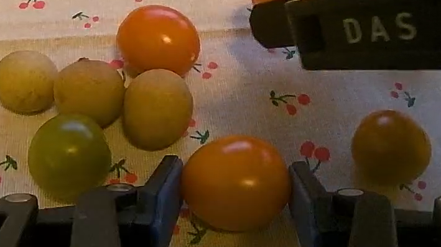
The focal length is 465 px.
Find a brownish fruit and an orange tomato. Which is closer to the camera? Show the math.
Brownish fruit: pixel (390, 148), depth ≈ 16.5 cm
Orange tomato: pixel (237, 182), depth ≈ 13.1 cm
Comparison: 13.1 < 16.5
Closer: orange tomato
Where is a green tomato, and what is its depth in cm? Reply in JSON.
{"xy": [70, 154], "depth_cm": 14.7}
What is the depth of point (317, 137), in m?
0.189
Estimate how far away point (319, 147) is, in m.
0.186
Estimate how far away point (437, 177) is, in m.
0.181
